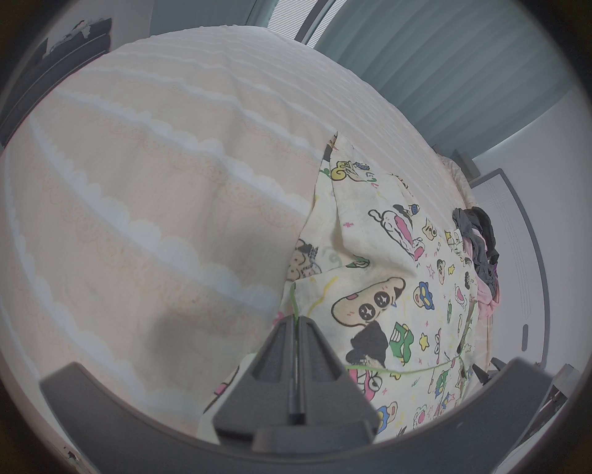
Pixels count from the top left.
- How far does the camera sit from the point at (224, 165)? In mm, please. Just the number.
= 109
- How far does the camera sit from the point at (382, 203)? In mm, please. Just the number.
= 133
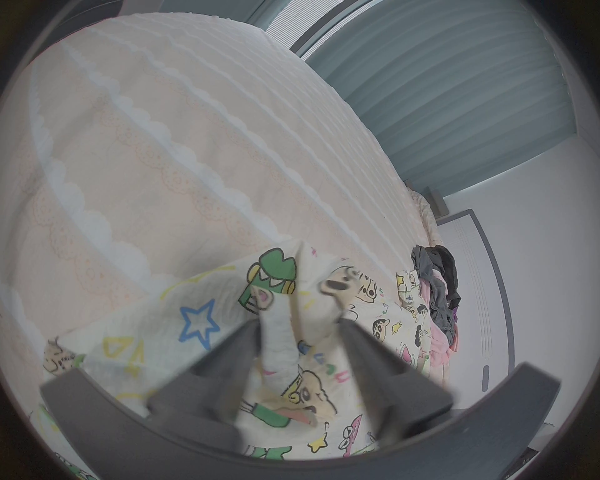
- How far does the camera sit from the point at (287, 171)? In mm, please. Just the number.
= 169
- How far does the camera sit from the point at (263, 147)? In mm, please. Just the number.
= 157
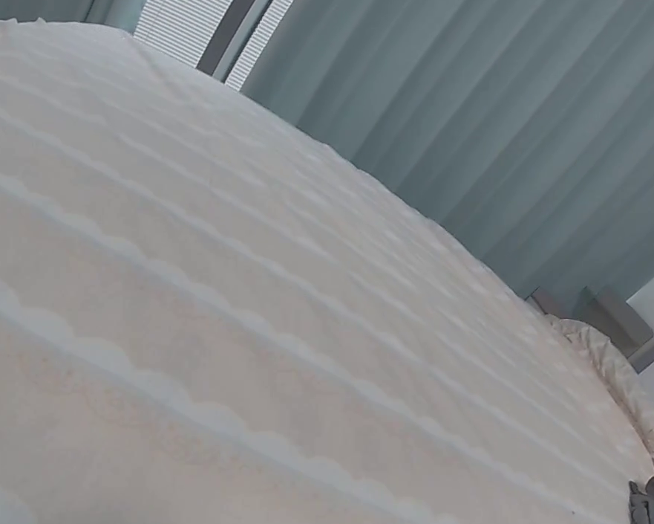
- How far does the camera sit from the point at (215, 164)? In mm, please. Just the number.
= 405
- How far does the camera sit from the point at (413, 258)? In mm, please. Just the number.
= 581
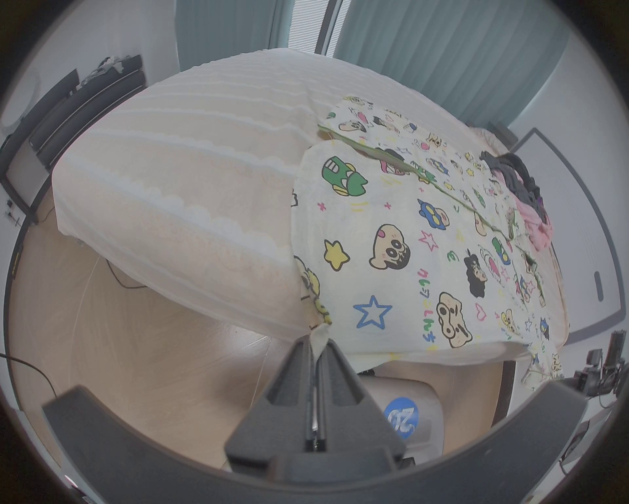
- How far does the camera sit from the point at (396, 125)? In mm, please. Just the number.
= 284
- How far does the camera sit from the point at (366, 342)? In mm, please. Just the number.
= 108
